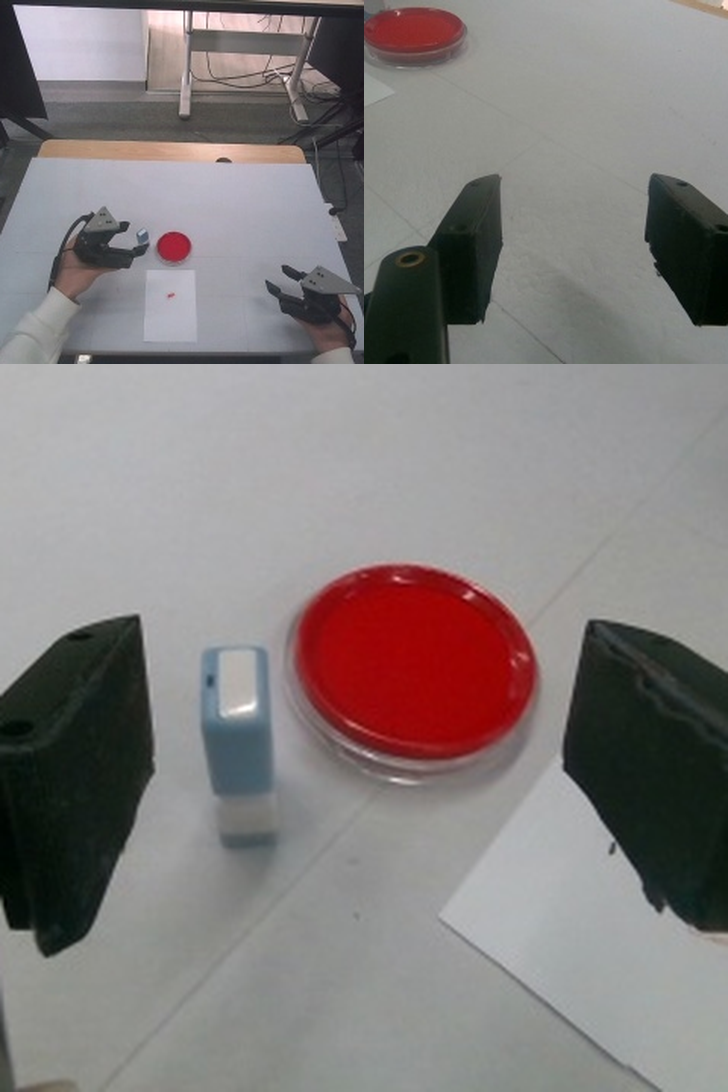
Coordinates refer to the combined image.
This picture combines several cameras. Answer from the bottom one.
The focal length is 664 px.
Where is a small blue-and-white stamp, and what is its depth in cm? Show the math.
Location: (238, 740)
Edge pixels: (206, 748), (273, 743)
Span in the image = √((273 − 206)² + (748 − 743)²) = 67 px
True span ≈ 1.5 cm
Depth = focal length × true span / span in the image = 664 × 1.5 / 67 = 14.9 cm
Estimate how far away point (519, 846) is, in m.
0.188
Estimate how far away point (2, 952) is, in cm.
16.1
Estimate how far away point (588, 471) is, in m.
0.289
